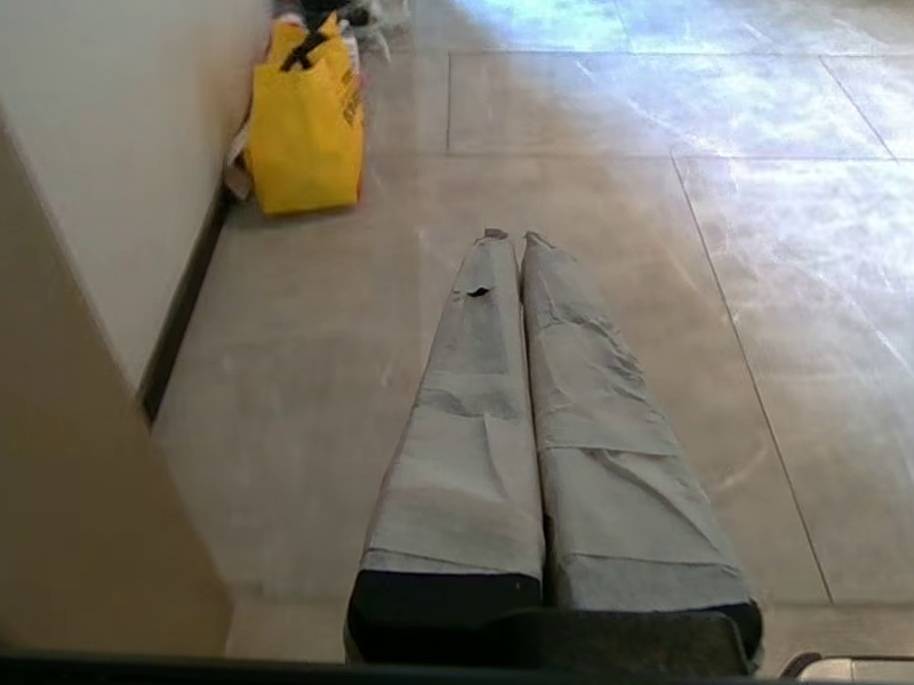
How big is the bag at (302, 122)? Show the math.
Real span ≈ 30.9 cm
Edges: (291, 24), (313, 209)
Span in pixels = √((313 - 291)² + (209 - 24)²) = 186 px
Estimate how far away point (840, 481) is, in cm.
86.2
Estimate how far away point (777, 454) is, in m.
0.888
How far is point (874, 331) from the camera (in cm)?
103.5
